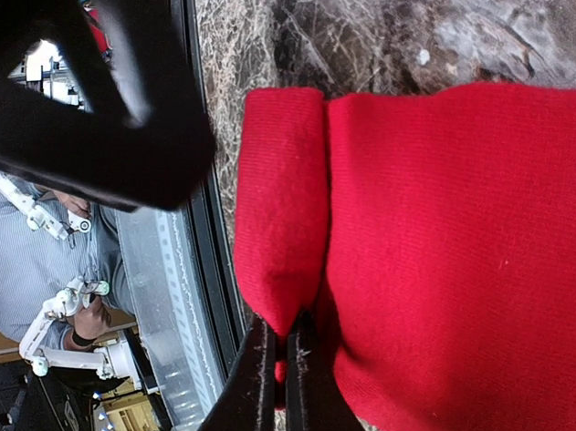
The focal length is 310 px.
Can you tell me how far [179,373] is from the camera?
291 millimetres

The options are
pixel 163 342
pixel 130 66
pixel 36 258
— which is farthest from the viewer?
pixel 36 258

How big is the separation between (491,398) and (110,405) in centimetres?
363.6

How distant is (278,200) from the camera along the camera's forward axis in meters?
0.07

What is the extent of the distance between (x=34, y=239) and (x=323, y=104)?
3.251ft

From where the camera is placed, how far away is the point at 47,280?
727 millimetres

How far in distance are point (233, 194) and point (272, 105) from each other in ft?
0.21

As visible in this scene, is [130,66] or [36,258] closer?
[130,66]

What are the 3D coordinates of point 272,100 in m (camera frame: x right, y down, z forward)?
(-0.004, -0.027, 0.070)

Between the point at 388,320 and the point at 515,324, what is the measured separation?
28 millimetres

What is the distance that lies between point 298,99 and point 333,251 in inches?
1.44

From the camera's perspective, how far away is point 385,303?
0.06 m

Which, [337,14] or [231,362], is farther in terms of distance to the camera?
[231,362]

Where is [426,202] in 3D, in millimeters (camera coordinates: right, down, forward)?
(25, -2, 52)

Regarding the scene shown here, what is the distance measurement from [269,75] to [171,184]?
2.59 inches

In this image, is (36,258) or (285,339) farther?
(36,258)

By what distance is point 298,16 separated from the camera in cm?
8.0

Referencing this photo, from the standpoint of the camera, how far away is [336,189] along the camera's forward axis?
7.1cm

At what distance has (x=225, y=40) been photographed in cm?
11.7

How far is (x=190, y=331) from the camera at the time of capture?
208mm

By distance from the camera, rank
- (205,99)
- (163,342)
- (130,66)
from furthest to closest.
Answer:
1. (163,342)
2. (205,99)
3. (130,66)

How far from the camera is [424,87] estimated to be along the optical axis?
0.06 meters

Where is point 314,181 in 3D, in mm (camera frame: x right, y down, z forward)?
(6, -8, 71)
